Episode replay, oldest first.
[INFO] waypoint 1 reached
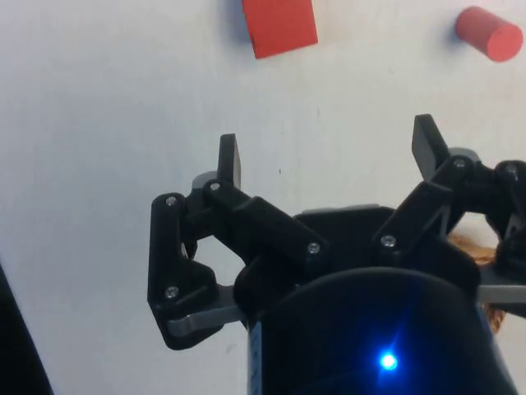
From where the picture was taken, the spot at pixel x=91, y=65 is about 41.6 cm away.
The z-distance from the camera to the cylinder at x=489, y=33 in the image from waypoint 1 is 37.1 cm.
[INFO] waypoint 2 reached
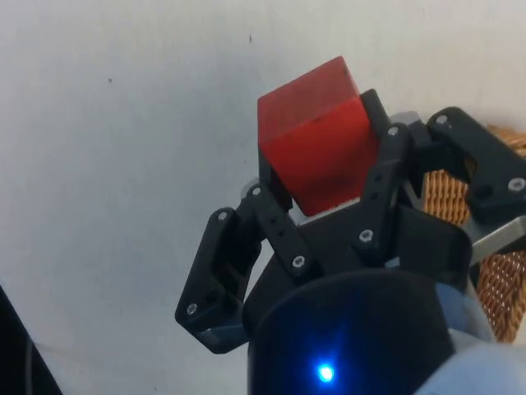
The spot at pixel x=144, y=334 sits 56.6 cm from the camera.
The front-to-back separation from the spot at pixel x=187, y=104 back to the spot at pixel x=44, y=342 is 17.5 cm.
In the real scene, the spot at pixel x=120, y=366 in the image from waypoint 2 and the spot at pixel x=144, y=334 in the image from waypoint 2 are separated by 6.7 cm, point to point.
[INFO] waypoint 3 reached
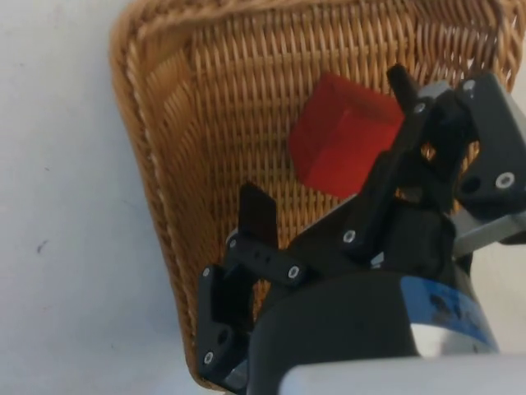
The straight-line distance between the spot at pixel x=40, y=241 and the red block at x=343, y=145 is 23.5 cm.
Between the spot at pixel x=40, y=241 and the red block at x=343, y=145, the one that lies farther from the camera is the spot at pixel x=40, y=241.
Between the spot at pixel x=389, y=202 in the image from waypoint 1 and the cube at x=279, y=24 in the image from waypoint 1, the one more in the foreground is the cube at x=279, y=24 in the image from waypoint 1.
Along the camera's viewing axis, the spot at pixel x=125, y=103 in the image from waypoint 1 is 43.5 cm out.
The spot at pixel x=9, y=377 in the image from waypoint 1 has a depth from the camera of 60.0 cm.
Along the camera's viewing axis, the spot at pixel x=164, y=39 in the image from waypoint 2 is 37.0 cm out.
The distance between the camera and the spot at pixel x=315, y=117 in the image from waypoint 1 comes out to 45.8 cm.
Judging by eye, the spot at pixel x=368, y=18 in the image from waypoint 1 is 41.5 cm from the camera.
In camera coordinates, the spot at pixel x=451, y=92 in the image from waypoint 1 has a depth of 45.6 cm.
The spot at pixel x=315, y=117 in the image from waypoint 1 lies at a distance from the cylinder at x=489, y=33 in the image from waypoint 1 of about 15.4 cm.
